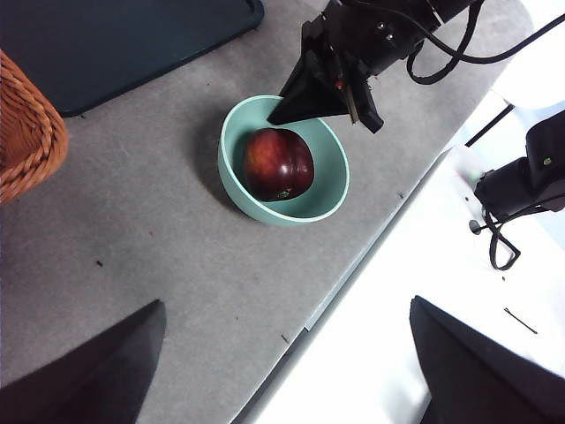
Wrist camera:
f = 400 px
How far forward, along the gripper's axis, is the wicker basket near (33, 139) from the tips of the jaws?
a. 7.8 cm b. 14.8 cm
b. 14.8 cm
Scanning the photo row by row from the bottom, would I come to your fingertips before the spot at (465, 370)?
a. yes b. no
b. no
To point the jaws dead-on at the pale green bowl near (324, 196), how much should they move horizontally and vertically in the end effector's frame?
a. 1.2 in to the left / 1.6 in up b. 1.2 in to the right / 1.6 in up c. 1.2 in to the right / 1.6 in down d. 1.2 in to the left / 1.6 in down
c. 1.2 in to the right / 1.6 in down
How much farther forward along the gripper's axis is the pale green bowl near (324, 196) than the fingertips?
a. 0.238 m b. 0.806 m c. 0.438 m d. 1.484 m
a. 0.238 m
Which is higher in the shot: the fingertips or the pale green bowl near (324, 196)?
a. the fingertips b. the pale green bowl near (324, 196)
b. the pale green bowl near (324, 196)
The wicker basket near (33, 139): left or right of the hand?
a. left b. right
a. left
